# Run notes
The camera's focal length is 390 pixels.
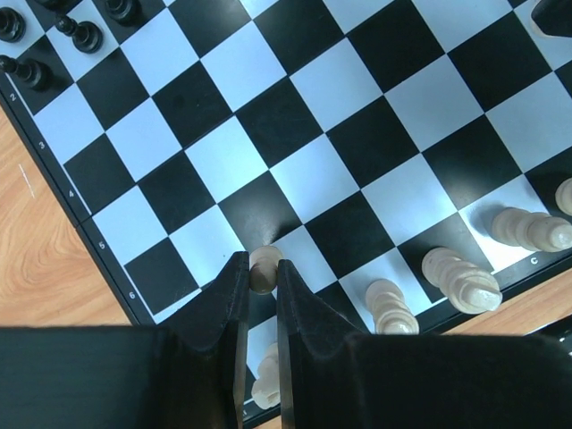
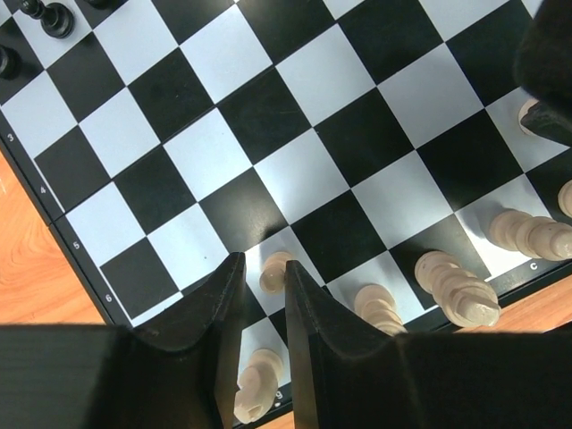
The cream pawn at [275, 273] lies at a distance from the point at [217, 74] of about 9 centimeters.
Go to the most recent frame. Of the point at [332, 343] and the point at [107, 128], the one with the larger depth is the point at [107, 128].
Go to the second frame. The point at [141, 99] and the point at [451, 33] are 14 centimeters apart.
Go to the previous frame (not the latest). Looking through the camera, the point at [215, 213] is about 19 centimeters away.
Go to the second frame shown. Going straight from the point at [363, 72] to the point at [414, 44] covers 2 centimeters.
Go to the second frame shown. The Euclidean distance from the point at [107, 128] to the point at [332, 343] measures 16 centimeters.
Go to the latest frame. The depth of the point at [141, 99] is 18 centimeters.
